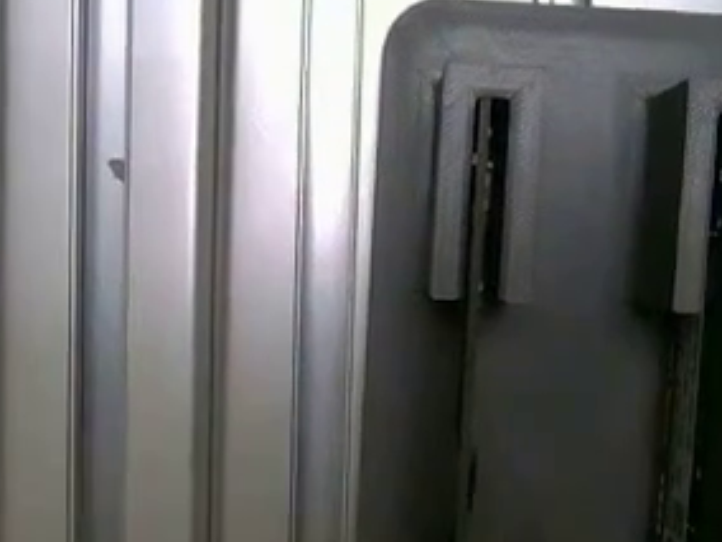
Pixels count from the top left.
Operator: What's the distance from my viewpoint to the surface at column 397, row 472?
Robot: ~17 centimeters
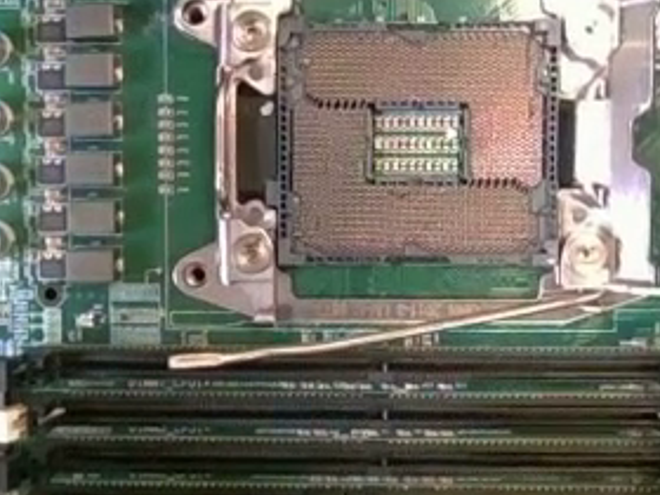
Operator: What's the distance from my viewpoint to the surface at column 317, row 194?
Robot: ~20 centimeters
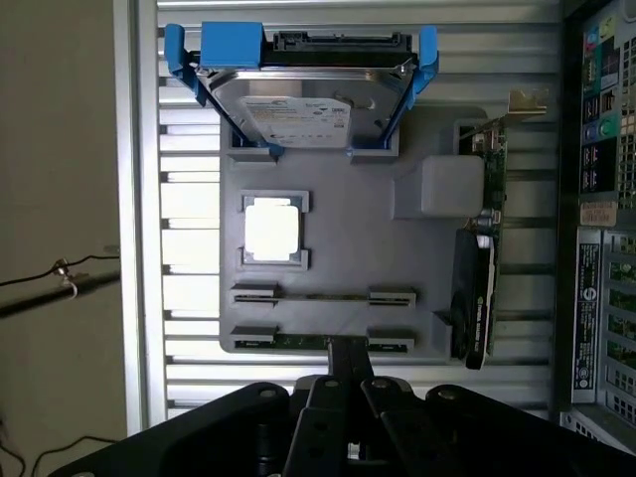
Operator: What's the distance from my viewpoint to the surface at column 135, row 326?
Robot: ~34 centimeters
